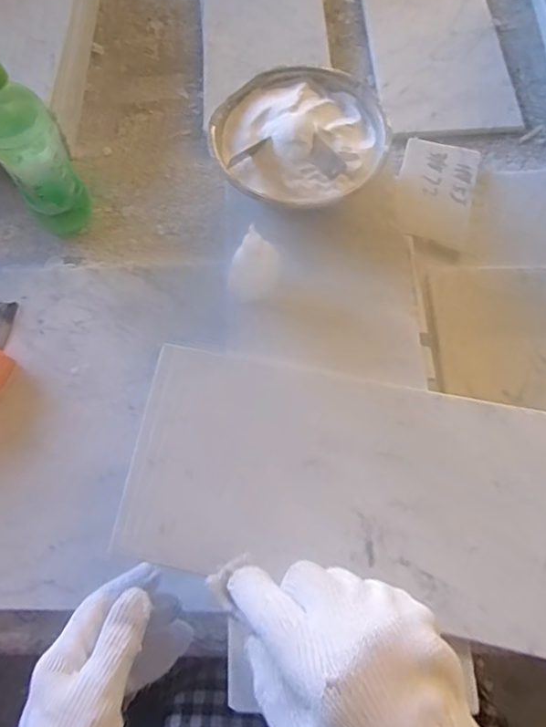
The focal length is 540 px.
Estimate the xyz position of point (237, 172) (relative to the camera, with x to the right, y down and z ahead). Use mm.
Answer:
(-29, -159, 423)

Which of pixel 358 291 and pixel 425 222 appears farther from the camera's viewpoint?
pixel 425 222

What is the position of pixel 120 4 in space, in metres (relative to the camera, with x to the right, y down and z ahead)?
(-0.204, -0.482, 0.639)

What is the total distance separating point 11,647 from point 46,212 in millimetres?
379

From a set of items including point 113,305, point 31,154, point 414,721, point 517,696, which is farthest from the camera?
point 517,696

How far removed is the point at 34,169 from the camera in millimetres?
439

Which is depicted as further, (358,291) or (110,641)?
(358,291)

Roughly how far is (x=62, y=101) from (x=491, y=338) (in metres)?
0.492

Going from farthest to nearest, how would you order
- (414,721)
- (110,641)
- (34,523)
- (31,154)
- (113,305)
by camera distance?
(113,305) > (34,523) > (31,154) > (110,641) > (414,721)

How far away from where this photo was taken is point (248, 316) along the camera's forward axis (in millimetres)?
422

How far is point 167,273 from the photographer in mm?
530

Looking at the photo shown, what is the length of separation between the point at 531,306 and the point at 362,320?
19.1 cm

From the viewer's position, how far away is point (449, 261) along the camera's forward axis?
1.719 feet

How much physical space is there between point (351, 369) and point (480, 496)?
0.393 ft

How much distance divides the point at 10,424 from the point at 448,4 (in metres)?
0.697

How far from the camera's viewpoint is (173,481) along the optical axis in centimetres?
39.2

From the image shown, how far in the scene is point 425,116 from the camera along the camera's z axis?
585 mm

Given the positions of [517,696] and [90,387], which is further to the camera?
[517,696]

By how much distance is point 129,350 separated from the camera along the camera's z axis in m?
0.502

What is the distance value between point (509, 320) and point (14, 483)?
470mm

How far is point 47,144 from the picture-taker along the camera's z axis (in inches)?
16.98

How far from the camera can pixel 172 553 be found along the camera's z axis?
0.382 m

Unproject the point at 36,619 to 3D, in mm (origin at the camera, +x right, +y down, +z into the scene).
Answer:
(-196, 207, 463)
